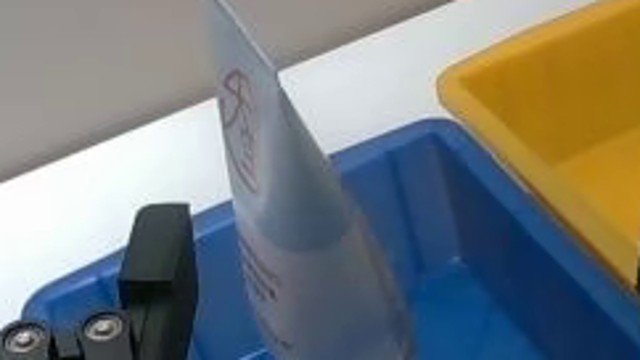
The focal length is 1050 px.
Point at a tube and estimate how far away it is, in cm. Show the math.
Position in the image: (308, 271)
Edge pixels: (239, 242), (348, 195)
Span in pixels = √((348 - 239)² + (242 - 195)²) = 119 px
True span ≈ 3.2 cm
Distance = focal length · true span / span in pixels = 1050 · 3.2 / 119 = 28.2 cm
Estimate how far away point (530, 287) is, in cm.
33.9
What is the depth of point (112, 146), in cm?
53.4
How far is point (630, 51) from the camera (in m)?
0.453
